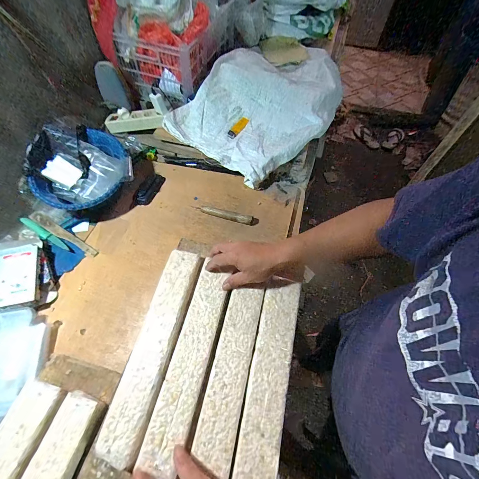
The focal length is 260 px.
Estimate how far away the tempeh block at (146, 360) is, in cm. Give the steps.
Opposite edges: (195, 254), (110, 465)
Physical span parallel to the image plane ≈ 43.2 cm
Span in the image = sqrt((195 - 110)^2 + (465 - 254)^2) = 227 px
Distance = focal length * physical span / span in the image = 260 * 43.2 / 227 = 49.5 cm
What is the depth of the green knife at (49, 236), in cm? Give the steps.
Opposite edges: (20, 218), (71, 252)
Physical span parallel to the image plane ≈ 16.0 cm
Span in the image = sqrt((71 - 20)^2 + (252 - 218)^2) = 61 px
Distance = focal length * physical span / span in the image = 260 * 16.0 / 61 = 68.2 cm
